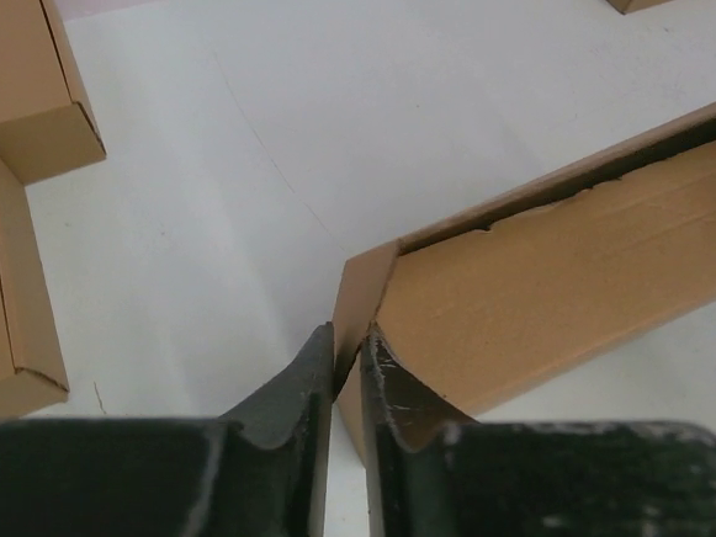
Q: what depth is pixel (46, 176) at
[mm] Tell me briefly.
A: Maybe 387 mm.
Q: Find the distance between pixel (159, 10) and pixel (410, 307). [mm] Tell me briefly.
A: That's roughly 466 mm.
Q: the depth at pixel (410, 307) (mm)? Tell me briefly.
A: Close to 199 mm.
